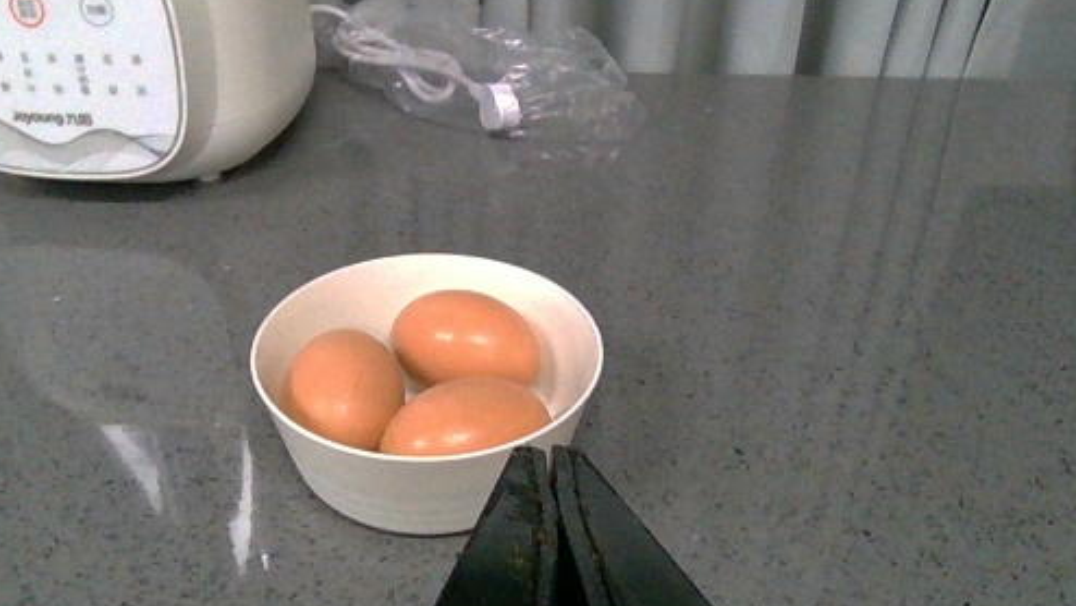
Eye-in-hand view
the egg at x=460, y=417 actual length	5.1 centimeters.
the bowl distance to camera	26.0 centimeters.
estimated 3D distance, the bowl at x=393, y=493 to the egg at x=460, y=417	3.0 centimeters.
